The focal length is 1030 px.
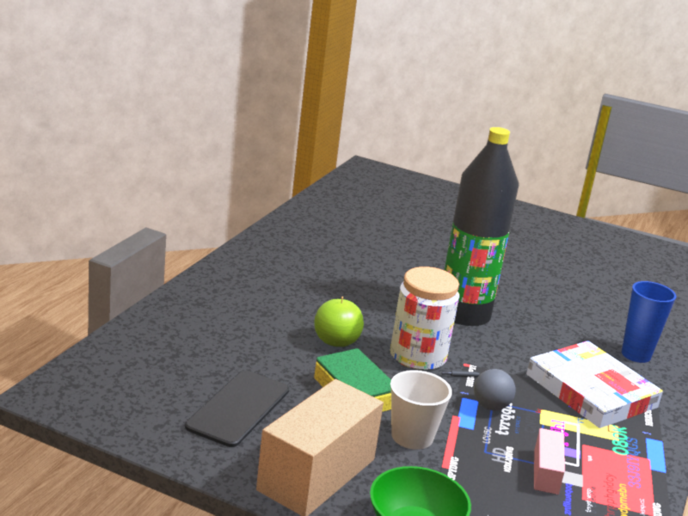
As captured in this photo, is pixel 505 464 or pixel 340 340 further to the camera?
pixel 340 340

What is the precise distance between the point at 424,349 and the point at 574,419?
0.751 ft

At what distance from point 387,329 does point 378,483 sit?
425 mm

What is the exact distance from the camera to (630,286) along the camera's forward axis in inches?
72.16

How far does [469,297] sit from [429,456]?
362 mm

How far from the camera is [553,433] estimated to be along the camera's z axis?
4.366 ft

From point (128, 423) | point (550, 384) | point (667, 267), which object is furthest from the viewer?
point (667, 267)

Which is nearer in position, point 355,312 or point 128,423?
point 128,423

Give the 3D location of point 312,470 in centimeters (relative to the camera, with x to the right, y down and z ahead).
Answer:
(-3.5, 23.8, 115.5)

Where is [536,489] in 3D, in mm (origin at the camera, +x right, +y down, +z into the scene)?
(237, 286, 1278)

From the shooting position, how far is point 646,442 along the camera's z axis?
1.401 meters

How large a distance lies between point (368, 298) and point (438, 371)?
0.223 metres

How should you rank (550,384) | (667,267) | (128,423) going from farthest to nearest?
1. (667,267)
2. (550,384)
3. (128,423)

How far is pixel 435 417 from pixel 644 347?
17.58 inches

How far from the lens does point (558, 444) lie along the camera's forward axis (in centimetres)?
131.0

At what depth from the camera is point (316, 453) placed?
115.0 cm

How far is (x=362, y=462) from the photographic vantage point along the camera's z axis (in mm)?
1267

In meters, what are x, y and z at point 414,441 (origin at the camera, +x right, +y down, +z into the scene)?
(0.089, 0.234, 1.318)

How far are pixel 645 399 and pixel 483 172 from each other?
39.9 centimetres

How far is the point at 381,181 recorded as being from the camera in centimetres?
214.2

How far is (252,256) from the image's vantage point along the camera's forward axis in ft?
5.774

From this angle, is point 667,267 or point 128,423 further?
point 667,267

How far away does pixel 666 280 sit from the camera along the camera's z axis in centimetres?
187.3
